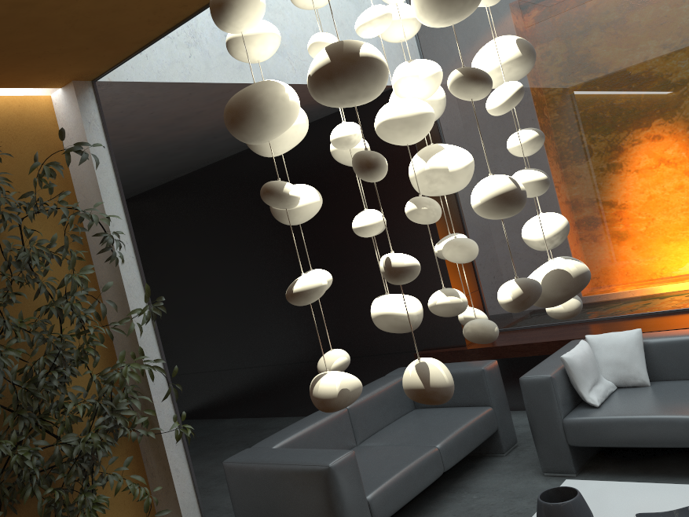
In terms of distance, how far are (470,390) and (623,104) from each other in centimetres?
255

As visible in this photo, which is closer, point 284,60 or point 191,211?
point 284,60

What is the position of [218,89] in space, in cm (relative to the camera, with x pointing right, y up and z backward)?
(-86, 116, -471)

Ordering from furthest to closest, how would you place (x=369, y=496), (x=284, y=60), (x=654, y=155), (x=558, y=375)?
(x=654, y=155)
(x=284, y=60)
(x=558, y=375)
(x=369, y=496)

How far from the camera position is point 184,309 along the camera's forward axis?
8716 millimetres

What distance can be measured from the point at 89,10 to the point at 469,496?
3.57 m

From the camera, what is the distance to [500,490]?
4.50 m

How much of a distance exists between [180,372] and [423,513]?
5273 mm

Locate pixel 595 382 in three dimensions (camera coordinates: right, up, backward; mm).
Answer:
(1600, -790, -4515)

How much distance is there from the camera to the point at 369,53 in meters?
1.20

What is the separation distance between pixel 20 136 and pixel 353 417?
2.81 meters

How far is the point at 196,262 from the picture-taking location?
840 centimetres

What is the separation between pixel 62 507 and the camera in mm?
3578

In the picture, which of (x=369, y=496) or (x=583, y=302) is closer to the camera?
(x=369, y=496)

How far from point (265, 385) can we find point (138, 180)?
2.74m

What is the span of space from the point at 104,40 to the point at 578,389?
135 inches

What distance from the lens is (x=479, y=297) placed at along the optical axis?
6573mm

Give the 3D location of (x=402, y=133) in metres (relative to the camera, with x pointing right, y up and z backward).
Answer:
(0.12, 0.25, -1.38)

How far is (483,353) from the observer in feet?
19.8

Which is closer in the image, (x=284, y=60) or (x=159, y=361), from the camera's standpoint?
(x=159, y=361)

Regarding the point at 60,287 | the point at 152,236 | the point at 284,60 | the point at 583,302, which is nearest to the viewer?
the point at 60,287

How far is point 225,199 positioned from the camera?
7.87 m

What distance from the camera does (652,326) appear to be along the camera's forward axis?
5.28 metres
